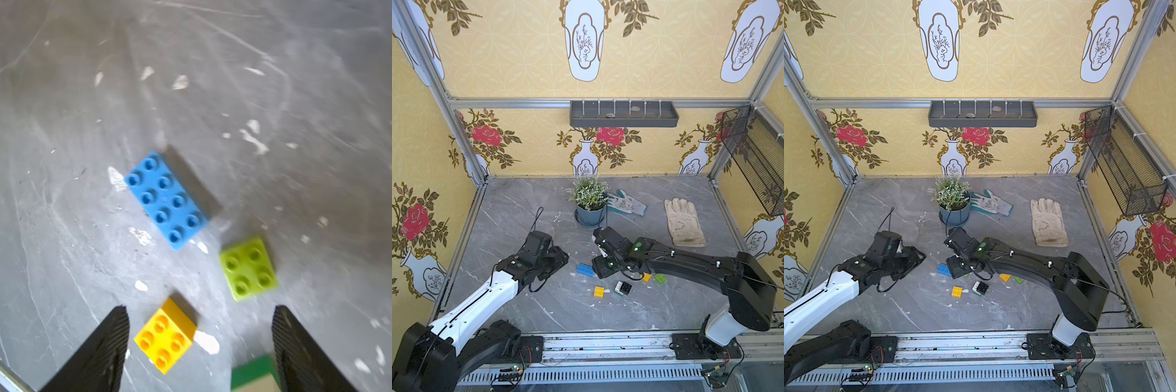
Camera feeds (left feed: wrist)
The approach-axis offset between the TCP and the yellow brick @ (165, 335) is 4 centimetres.
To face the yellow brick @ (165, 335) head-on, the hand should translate 2 centimetres left and 8 centimetres down.
